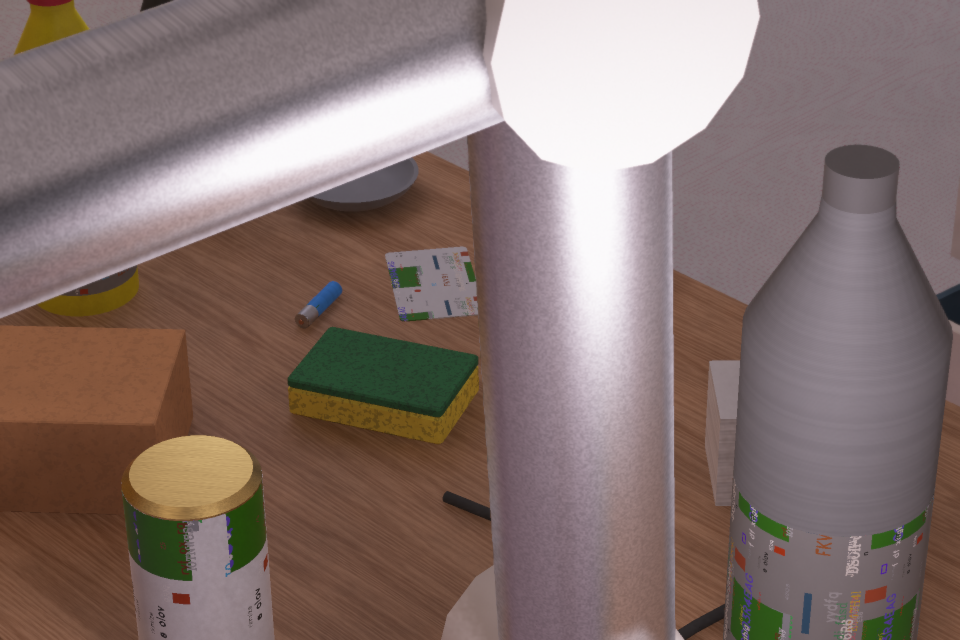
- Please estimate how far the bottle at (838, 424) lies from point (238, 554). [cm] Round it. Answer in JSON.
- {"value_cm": 30}
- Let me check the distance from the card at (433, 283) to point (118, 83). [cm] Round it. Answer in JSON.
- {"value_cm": 80}
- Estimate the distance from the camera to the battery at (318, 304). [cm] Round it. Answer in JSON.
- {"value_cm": 139}
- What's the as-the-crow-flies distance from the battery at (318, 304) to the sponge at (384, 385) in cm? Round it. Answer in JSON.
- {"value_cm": 13}
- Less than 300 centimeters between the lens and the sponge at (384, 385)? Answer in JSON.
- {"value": true}
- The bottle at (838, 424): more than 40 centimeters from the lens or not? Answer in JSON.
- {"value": true}
